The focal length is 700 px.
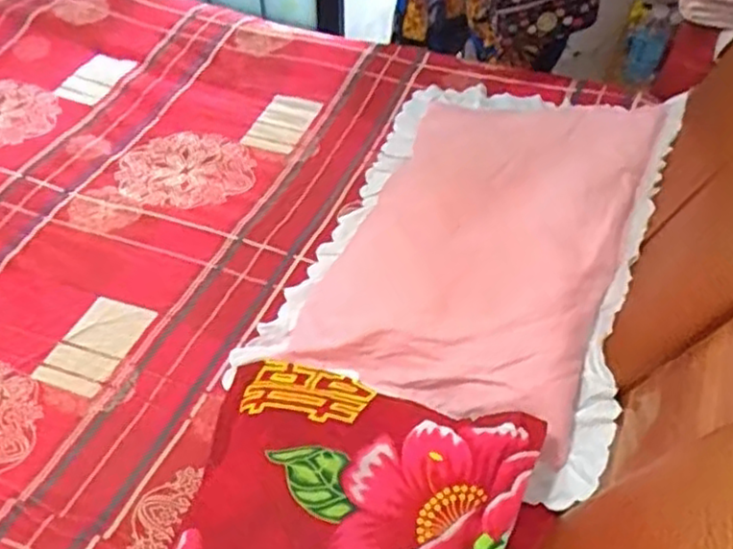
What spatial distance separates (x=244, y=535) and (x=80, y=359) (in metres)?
0.417

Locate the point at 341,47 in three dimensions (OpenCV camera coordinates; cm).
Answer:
(-5.4, -49.4, 152.0)

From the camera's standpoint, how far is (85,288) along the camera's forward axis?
3.597ft

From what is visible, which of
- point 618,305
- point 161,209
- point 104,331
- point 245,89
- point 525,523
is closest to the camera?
point 525,523

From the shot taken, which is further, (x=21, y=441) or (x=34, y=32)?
(x=34, y=32)

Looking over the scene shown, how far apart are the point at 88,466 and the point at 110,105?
2.572ft

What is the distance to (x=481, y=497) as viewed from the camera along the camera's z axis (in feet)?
2.460

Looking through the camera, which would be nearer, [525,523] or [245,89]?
[525,523]

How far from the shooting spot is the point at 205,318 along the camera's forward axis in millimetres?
1066

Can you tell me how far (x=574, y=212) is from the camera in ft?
3.367

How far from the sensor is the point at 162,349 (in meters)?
1.019

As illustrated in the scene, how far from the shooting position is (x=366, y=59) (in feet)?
4.885

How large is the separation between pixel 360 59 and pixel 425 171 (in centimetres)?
45.0

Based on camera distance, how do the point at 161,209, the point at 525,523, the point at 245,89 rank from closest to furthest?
the point at 525,523, the point at 161,209, the point at 245,89

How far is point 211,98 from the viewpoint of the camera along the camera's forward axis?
55.31 inches

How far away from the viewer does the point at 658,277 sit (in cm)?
85.4

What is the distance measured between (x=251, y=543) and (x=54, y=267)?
2.031ft

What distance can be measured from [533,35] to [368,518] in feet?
3.107

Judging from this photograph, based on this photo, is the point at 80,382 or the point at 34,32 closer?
the point at 80,382

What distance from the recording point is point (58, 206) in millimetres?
1167

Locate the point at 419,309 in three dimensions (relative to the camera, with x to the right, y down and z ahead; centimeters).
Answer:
(6.9, 4.6, 91.7)

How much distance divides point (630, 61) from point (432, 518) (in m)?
1.137

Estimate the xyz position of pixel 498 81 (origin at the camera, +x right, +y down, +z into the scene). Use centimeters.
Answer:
(26.2, -38.6, 139.4)
